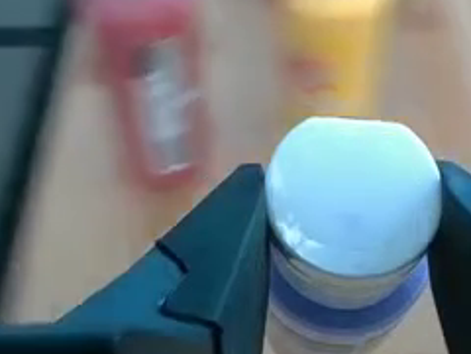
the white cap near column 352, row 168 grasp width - 2.5cm.
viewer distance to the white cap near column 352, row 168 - 9.2cm.
